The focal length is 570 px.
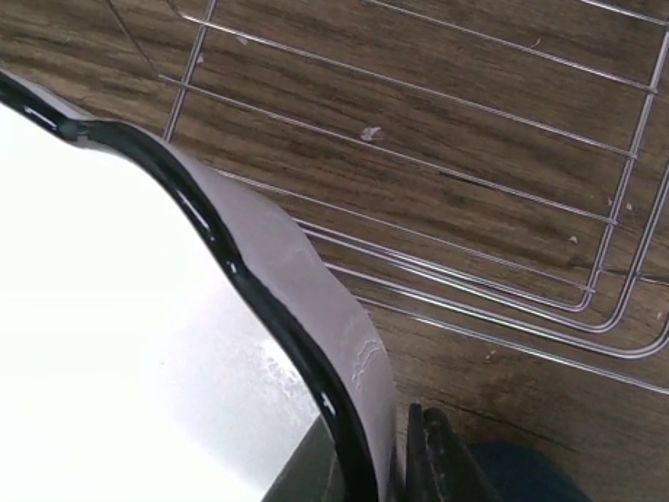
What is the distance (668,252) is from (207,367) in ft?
0.750

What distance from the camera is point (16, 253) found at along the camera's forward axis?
122mm

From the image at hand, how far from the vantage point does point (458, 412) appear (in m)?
0.264

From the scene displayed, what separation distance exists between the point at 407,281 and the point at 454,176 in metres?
0.054

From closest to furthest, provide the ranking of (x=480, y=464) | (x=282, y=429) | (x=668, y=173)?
1. (x=282, y=429)
2. (x=480, y=464)
3. (x=668, y=173)

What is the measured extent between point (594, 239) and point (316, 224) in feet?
0.429

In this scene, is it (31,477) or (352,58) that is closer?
(31,477)

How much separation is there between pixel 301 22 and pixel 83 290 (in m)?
0.193

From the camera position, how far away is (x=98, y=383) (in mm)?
126

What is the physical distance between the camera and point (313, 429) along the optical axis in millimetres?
84

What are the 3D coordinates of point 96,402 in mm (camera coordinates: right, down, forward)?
(-51, 33, 126)

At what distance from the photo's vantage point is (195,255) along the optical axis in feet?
0.367

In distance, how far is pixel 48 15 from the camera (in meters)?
0.282

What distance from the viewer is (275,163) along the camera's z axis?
272mm

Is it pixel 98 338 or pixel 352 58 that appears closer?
pixel 98 338

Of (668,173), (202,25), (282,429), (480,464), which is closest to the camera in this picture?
(282,429)

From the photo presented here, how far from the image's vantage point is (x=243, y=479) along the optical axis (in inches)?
4.70

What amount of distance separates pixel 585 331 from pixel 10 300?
23.0 cm

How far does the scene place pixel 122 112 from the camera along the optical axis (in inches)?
10.97

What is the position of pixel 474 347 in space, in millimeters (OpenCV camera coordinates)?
(66, 45, 263)

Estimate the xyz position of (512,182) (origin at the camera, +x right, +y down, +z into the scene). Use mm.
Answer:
(84, -32, 261)

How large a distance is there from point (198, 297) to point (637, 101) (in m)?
0.234
